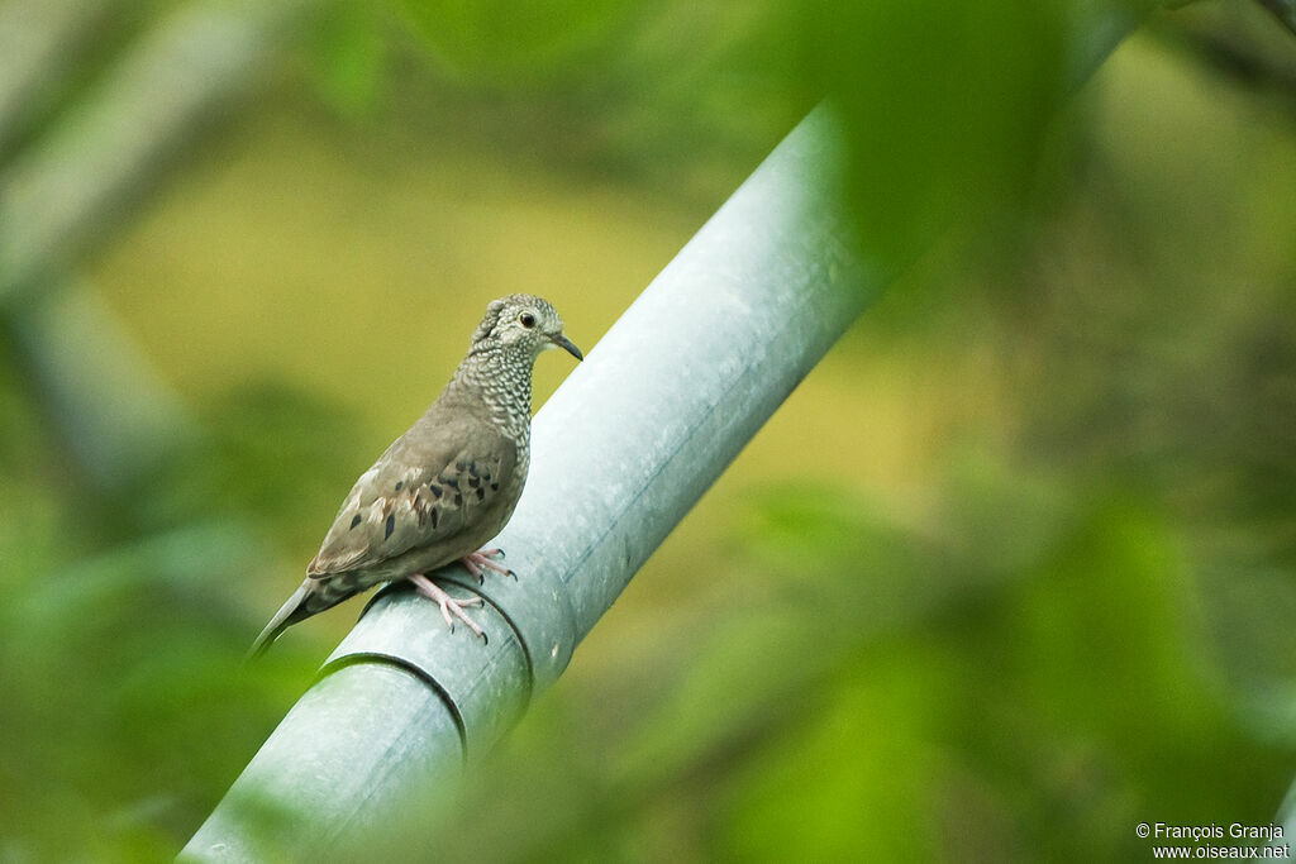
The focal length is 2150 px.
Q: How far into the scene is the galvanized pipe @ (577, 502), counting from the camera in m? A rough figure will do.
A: 0.67
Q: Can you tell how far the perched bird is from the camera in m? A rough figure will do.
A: 0.78
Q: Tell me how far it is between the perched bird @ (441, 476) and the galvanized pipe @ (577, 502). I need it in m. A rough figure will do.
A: 0.12
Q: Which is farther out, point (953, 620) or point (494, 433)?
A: point (494, 433)
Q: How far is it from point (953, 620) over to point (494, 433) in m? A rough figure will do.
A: 0.37
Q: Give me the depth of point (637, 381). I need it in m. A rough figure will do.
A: 0.67
